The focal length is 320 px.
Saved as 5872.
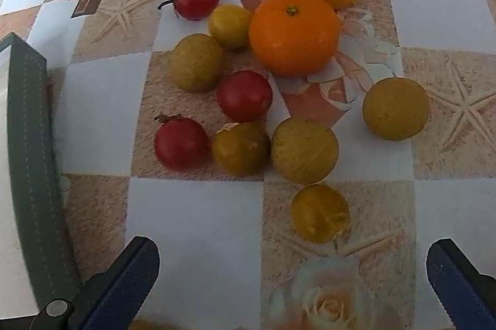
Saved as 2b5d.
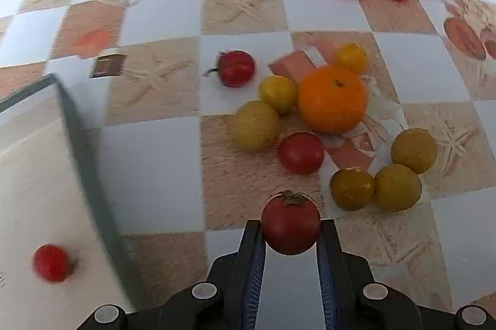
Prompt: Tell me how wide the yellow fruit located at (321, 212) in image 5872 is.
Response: 2.1 cm

